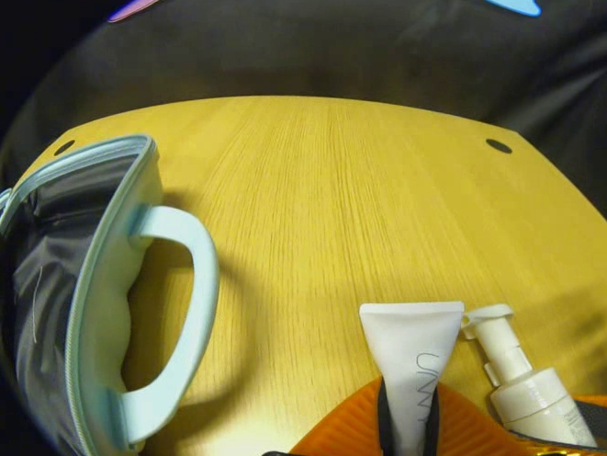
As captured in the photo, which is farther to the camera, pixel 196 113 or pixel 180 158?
pixel 196 113

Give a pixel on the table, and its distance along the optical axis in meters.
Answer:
(343, 205), 0.274 meters

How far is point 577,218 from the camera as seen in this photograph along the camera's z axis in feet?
0.95

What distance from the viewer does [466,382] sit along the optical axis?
0.14 metres

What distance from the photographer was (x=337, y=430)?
3.30 inches

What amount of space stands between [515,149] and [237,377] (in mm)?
606

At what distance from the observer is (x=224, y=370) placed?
155mm

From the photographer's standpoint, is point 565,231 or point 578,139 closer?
point 565,231

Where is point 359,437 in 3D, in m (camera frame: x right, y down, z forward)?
(0.012, 0.082, 0.078)

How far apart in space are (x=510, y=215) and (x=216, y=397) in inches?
13.75

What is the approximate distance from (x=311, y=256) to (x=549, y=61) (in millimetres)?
711

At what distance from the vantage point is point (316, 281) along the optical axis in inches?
8.12

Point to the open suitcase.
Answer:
(70, 297)

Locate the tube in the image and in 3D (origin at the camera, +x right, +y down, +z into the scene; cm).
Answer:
(412,361), at (4.6, 6.9, 11.3)

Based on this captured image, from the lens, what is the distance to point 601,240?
0.25 m

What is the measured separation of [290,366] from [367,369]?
4.7 centimetres

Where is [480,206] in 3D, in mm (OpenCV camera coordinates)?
(196, -33, 287)

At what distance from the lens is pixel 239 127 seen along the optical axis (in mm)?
409

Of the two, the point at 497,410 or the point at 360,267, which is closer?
the point at 497,410

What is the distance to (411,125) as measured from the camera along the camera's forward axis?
1.490 feet
